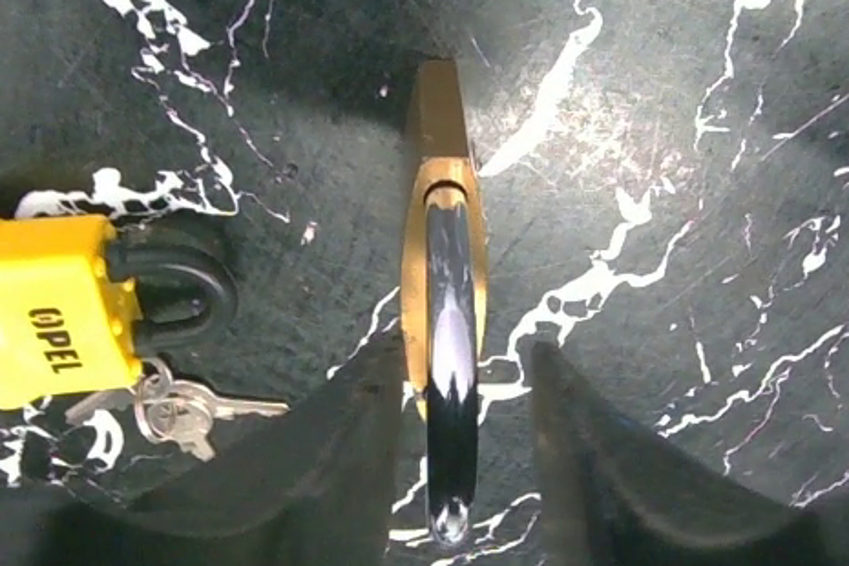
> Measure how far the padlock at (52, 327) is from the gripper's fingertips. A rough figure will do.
~10cm.
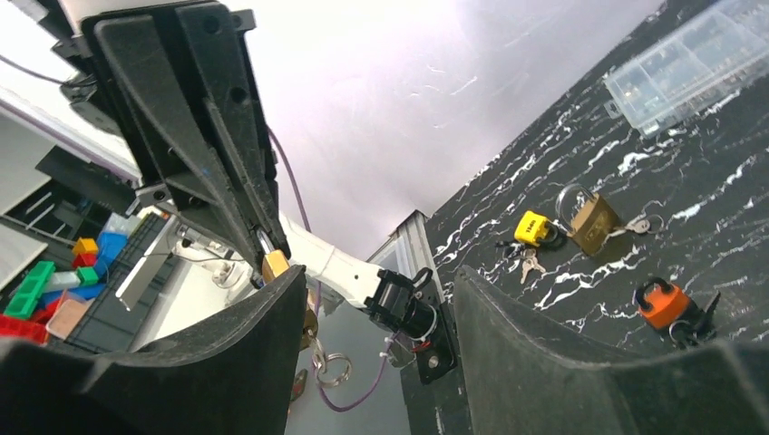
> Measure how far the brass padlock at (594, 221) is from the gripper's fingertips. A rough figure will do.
~44cm.
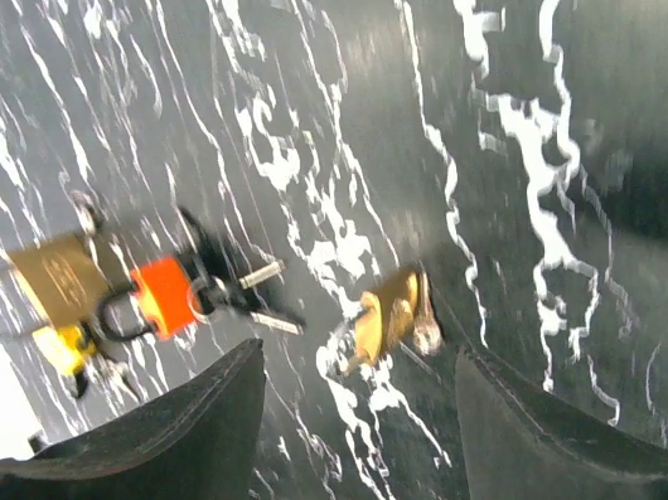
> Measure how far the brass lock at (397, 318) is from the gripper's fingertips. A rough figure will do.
~9cm.
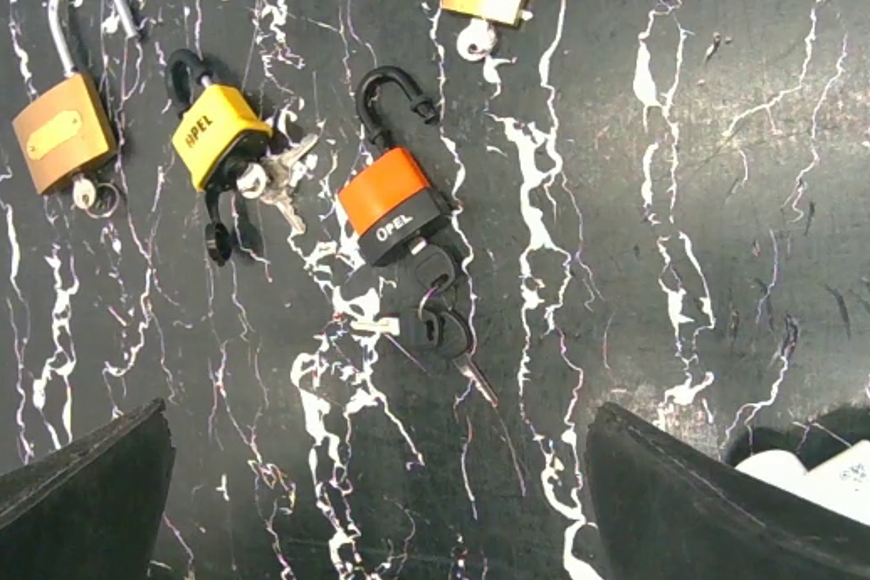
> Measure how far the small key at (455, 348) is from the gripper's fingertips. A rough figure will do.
~22cm.
